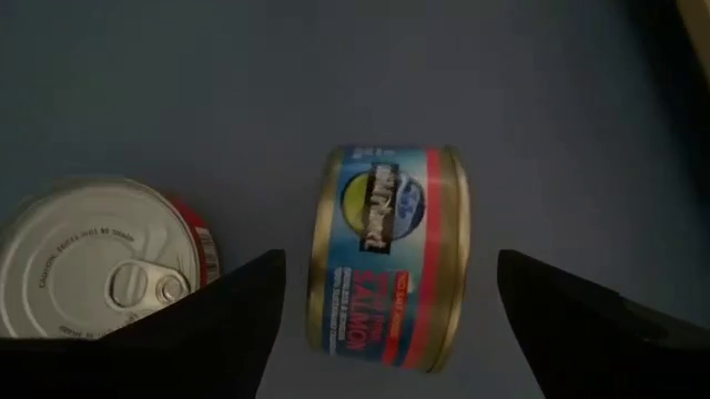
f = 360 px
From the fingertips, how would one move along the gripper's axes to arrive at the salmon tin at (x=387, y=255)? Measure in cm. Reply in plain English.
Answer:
0.2 centimeters to the left, 0.6 centimeters up and 0.6 centimeters back, relative to the hand.
